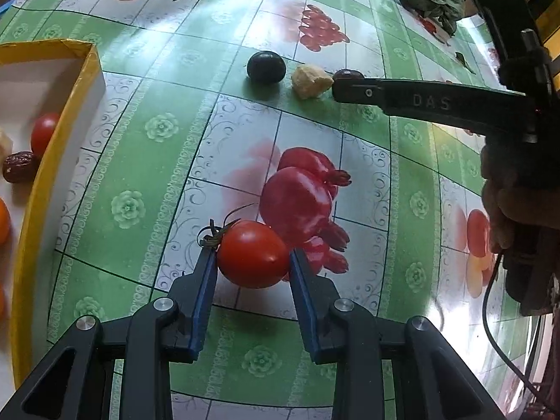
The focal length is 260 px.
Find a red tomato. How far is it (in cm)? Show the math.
Pixel: (252, 254)
Edges: (217, 250), (289, 259)
Size in pixels = sqrt((289 - 217)^2 + (259 - 250)^2) = 73 px
Actual size: about 3.2 cm
Distance = focal length * actual size / size in pixels = 260 * 3.2 / 73 = 11.4 cm
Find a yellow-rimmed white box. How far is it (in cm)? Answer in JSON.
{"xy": [42, 179], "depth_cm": 9.9}
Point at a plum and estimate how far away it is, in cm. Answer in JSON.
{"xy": [266, 66], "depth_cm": 17.4}
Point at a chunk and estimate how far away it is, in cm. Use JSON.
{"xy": [310, 81], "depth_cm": 17.3}
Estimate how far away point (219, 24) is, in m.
0.205
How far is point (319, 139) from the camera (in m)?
0.182
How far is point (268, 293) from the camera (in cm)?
14.2
